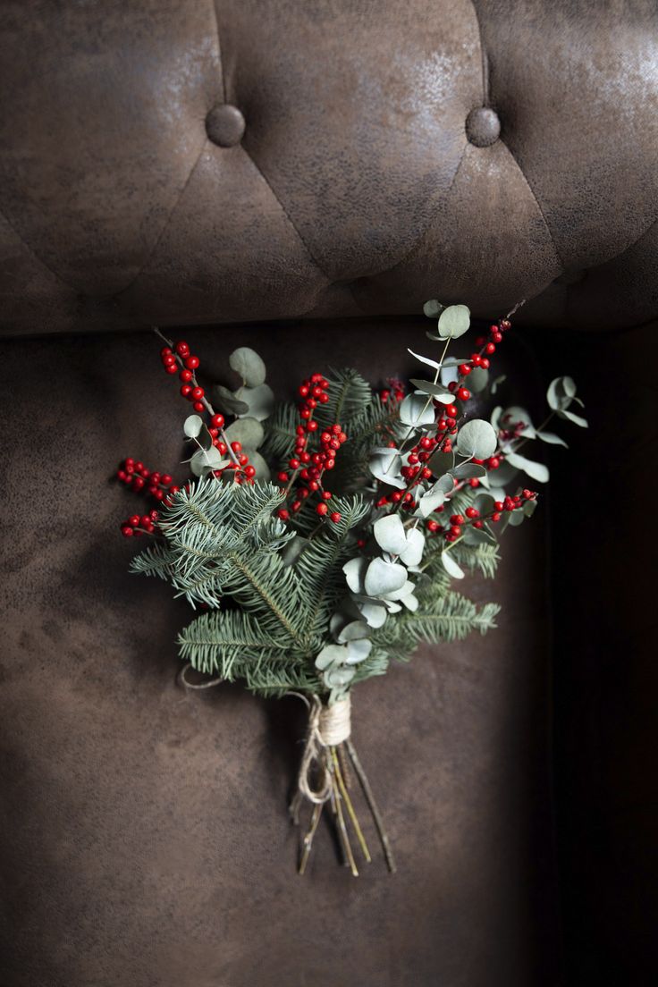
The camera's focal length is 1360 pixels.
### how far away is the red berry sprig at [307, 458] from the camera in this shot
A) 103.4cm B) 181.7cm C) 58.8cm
A

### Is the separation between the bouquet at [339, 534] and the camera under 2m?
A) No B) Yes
B

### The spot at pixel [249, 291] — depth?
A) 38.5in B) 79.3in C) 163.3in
A

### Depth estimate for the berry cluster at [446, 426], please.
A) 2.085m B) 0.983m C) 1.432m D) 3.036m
B

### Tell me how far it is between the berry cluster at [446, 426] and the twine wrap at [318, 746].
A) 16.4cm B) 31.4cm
B

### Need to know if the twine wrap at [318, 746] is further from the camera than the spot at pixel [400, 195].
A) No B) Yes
B

